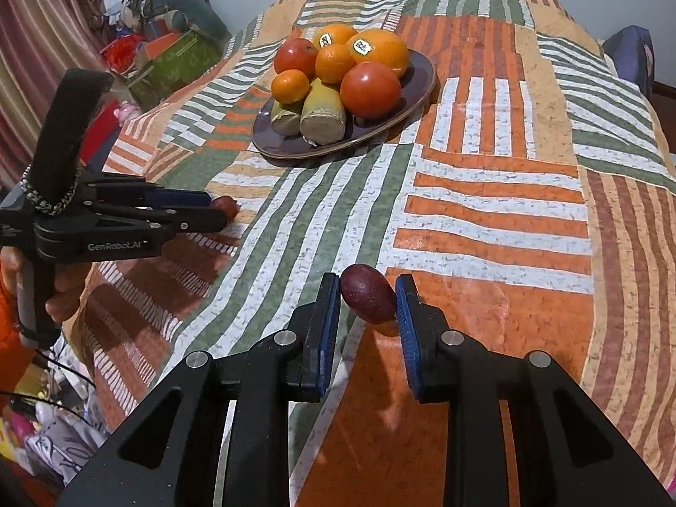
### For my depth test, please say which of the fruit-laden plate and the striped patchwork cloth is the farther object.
The fruit-laden plate.

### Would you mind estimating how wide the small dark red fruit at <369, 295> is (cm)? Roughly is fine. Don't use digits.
Two centimetres.

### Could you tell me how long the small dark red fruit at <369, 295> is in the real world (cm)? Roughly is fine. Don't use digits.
Three centimetres.

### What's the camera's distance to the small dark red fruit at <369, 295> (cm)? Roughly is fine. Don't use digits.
Eleven centimetres.

